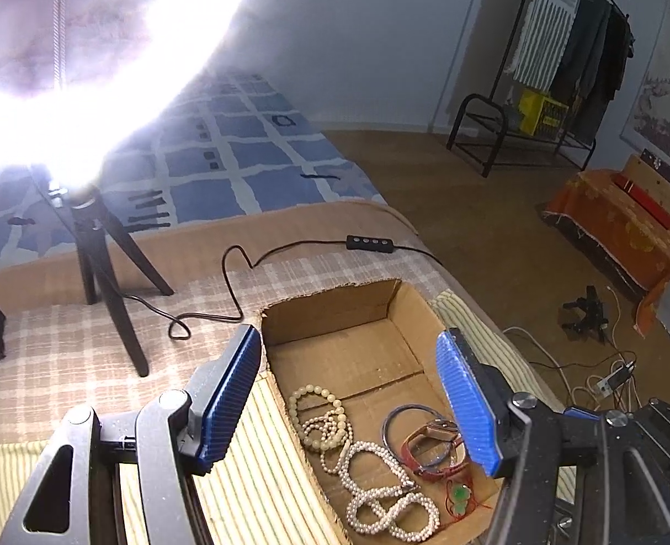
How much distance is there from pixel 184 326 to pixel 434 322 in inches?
10.42

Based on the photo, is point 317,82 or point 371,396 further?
point 317,82

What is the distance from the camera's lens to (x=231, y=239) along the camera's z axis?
0.460m

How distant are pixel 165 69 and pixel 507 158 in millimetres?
2202

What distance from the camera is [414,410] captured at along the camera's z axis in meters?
0.319

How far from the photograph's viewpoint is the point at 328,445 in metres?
0.273

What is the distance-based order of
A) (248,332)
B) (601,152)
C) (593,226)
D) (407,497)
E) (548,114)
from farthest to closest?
(601,152)
(548,114)
(593,226)
(407,497)
(248,332)

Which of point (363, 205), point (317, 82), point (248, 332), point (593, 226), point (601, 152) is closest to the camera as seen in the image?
point (248, 332)

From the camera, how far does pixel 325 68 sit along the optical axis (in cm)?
143.1

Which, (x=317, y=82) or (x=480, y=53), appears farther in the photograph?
(x=480, y=53)

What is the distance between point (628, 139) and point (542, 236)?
195.9 centimetres

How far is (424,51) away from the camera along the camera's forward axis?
1.537 metres

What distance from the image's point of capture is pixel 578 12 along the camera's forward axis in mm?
1151

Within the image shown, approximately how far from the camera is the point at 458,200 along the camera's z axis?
1.381 m

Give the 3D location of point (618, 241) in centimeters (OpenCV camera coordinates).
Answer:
(124.0, -10.6, 110.1)

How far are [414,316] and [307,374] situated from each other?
0.131 m

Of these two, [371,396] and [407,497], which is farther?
[371,396]

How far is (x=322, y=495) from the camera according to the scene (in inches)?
7.82

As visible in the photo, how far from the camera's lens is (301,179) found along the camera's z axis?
63.8cm

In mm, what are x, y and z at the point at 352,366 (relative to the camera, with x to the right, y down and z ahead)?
(18, 98, 343)

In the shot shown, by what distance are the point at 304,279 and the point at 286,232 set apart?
9.6 cm

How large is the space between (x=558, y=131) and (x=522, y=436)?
7.829 ft

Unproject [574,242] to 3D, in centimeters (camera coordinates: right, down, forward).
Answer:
(113.4, -11.9, 131.8)
